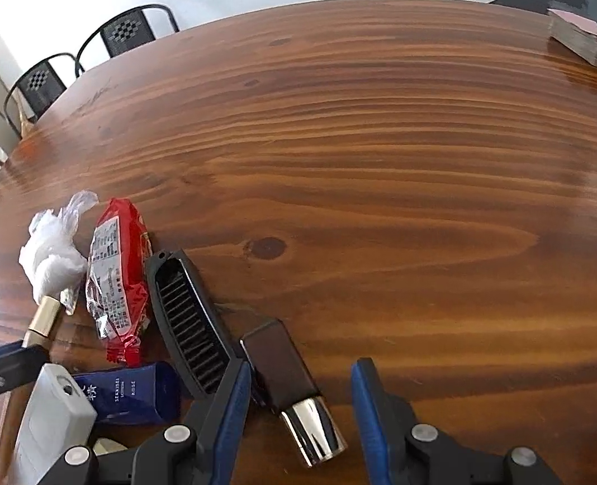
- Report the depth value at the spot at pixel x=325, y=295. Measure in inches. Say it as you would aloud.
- Six inches
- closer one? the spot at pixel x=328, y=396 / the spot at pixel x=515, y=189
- The spot at pixel x=328, y=396
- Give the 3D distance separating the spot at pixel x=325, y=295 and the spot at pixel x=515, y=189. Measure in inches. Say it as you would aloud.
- Five inches
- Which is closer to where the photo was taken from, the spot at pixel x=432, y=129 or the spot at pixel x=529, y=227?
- The spot at pixel x=529, y=227
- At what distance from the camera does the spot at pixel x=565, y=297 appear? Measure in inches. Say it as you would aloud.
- Five inches
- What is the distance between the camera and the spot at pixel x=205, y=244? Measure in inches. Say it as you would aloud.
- Eight inches
